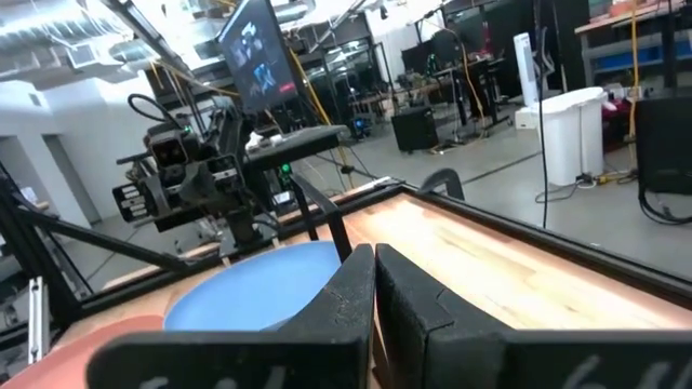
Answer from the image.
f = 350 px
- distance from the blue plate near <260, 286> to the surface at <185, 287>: 31 centimetres
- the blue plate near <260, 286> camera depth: 41 centimetres
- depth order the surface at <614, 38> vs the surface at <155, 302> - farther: The surface at <614, 38>
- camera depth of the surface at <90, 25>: 340 centimetres
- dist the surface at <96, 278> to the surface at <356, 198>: 311 centimetres
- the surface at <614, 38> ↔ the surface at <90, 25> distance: 472 centimetres
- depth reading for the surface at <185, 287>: 64 centimetres
